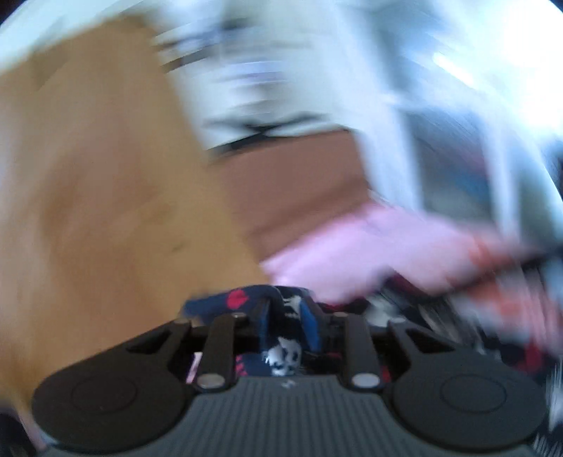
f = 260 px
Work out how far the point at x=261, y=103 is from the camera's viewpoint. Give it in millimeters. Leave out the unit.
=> 420
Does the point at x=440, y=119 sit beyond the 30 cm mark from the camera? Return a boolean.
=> True
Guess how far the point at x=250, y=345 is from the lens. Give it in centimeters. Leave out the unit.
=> 9.1
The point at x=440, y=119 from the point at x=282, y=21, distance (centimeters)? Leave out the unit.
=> 39.3
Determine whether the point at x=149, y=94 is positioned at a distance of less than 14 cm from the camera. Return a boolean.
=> False
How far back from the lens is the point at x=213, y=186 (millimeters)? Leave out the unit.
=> 377
